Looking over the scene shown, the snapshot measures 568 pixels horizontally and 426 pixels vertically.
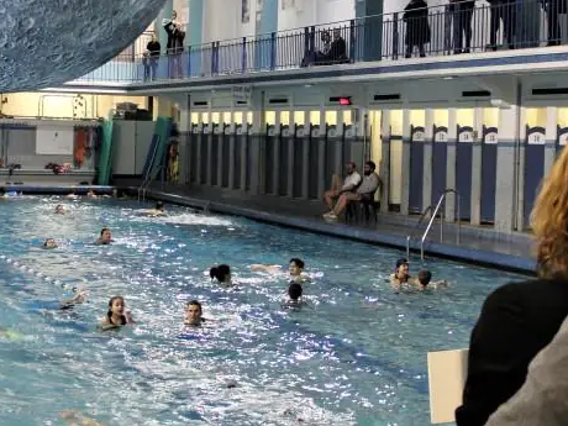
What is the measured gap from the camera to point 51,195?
35113 millimetres

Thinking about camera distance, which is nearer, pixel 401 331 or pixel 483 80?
pixel 401 331

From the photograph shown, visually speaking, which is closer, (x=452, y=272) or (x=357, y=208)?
(x=452, y=272)

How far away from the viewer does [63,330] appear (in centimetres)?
1369

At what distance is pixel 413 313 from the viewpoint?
1515cm

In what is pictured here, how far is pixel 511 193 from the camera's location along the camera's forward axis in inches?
908

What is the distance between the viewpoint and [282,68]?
99.3ft

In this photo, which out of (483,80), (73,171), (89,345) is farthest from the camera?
(73,171)

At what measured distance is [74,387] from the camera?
10892 mm

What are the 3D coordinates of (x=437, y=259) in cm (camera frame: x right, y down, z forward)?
(273, 83, 2029)

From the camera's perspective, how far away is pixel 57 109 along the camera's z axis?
141 ft

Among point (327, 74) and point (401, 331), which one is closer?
point (401, 331)

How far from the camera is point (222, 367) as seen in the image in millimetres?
11757

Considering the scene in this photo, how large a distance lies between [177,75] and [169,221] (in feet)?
38.9

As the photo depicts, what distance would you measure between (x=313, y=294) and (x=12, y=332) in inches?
181

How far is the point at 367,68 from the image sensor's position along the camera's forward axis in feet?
84.0

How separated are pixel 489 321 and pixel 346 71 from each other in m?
24.8

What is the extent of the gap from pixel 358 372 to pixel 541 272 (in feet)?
31.6

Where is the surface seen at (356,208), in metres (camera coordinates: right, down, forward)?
(1.61, -0.11, 25.53)

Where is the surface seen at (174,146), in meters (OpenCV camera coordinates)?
(-3.88, -2.37, 40.55)

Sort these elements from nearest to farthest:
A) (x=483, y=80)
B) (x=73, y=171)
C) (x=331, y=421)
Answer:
1. (x=331, y=421)
2. (x=483, y=80)
3. (x=73, y=171)

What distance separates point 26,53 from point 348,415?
657 centimetres

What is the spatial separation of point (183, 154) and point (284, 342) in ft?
89.2
